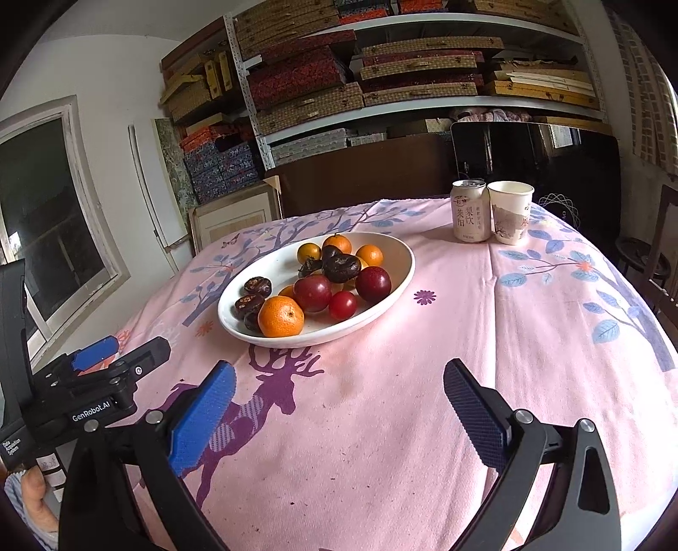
Operator: Could a parallel gripper set to 5.5 cm close around one of the fruits? True or false?
Robot: true
